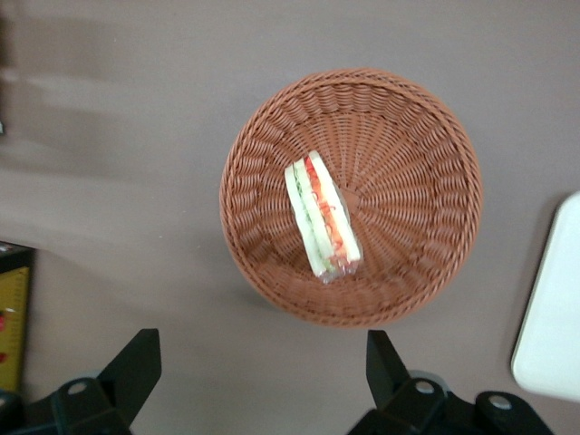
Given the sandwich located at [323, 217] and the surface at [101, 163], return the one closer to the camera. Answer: the sandwich located at [323, 217]
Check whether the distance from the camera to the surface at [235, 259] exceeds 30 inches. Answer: no
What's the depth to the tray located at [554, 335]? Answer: 18.0 inches
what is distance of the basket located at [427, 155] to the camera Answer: 16.6 inches
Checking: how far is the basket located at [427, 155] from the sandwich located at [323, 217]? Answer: 6.5 inches
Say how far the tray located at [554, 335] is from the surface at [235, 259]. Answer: 16.7 inches
